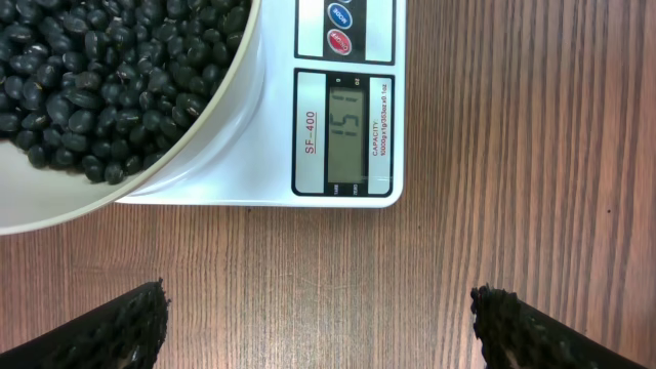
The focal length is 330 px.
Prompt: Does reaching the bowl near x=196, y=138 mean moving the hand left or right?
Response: left

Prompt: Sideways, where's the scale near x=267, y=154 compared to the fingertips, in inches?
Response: It's 1.3 inches to the left.

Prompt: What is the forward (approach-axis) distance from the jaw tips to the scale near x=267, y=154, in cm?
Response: 9.3 centimetres or so.

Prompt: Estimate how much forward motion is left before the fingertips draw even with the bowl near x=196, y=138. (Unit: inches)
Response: About 1.0 inches.

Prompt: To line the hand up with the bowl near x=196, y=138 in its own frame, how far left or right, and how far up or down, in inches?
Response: Shift 1.5 inches to the left and 1.6 inches up.

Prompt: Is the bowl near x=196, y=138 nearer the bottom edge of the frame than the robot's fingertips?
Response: No.

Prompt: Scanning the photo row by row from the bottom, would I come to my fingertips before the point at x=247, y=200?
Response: Yes.

